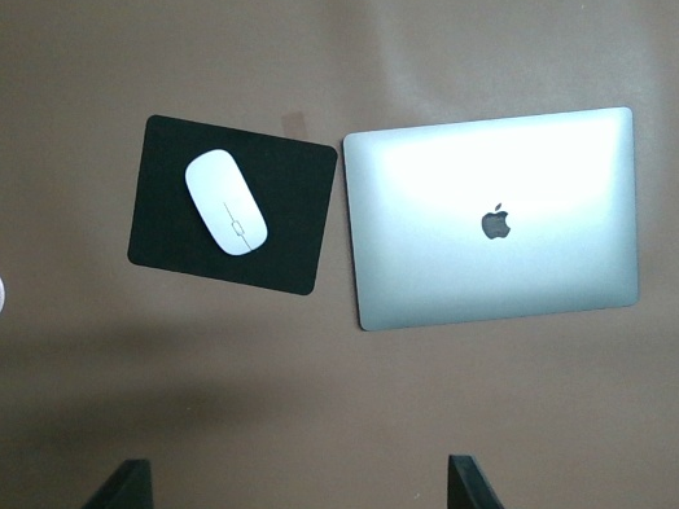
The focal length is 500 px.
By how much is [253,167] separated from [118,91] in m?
0.164

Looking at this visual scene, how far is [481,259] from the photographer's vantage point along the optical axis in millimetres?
539

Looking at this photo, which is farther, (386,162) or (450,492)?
(386,162)

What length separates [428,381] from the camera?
21.85 inches

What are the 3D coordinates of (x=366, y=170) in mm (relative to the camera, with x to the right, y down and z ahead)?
(28, -88, 533)

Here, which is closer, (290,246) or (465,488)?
(465,488)

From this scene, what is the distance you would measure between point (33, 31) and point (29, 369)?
1.204ft

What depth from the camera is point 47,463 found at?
564 mm

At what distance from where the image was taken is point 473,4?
0.528 meters

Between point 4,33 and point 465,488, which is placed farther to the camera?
point 4,33

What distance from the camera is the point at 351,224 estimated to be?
1.763ft

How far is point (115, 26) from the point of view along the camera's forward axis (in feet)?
1.742

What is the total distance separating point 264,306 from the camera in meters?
0.550

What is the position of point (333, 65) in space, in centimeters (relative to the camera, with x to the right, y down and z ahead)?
(-0.6, -19.7, 53.3)

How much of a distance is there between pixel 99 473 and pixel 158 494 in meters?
0.073

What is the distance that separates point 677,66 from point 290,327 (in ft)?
1.605

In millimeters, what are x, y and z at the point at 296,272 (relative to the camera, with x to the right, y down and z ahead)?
(-47, 20, 546)

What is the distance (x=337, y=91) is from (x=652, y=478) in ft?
1.835

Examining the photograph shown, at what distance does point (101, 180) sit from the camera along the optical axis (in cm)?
54.2

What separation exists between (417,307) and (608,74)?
0.314 m

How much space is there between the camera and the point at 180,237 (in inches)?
21.44
